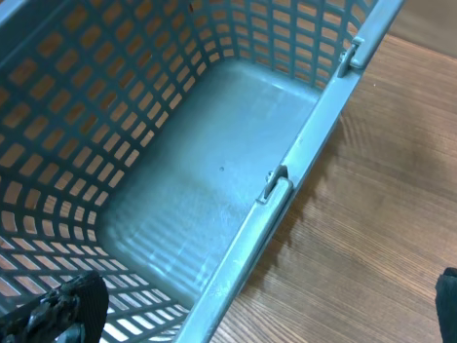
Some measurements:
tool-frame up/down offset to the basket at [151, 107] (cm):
down: 3.7
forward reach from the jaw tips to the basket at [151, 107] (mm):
373
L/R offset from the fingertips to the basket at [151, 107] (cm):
left: 17.3
